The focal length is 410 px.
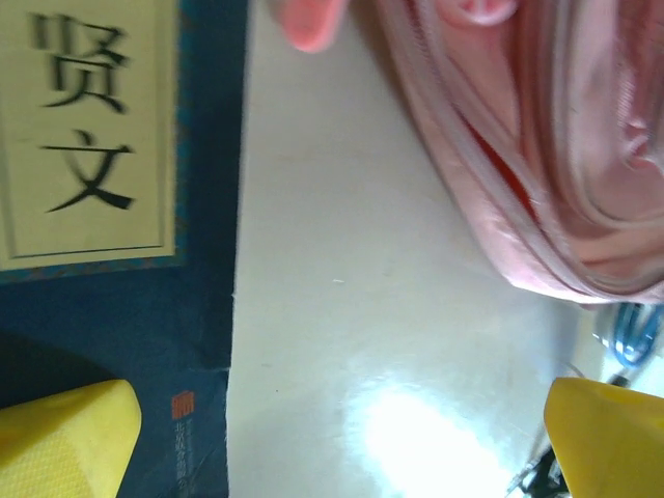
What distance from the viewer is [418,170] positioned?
151 millimetres

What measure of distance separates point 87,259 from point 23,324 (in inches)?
0.70

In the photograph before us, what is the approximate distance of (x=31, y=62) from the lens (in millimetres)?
74

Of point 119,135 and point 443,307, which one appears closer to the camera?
point 119,135

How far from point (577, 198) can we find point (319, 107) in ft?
0.349

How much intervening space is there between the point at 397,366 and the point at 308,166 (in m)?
0.102

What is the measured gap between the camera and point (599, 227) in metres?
0.175

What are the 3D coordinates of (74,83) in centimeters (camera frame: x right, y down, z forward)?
(-5.1, -3.2, 7.9)

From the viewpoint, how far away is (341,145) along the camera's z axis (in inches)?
4.92

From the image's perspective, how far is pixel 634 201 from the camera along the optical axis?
0.172m

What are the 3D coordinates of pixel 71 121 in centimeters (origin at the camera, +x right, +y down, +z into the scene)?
(-5.2, -2.5, 8.0)

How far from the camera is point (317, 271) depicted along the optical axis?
0.436ft

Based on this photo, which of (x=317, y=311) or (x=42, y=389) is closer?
(x=42, y=389)

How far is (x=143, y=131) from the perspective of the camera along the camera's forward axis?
89 mm

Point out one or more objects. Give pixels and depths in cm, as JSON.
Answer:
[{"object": "navy book", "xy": [114, 311], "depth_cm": 9.5}]

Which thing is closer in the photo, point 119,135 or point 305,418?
point 119,135

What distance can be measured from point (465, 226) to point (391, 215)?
49 mm

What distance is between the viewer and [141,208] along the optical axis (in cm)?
9.3
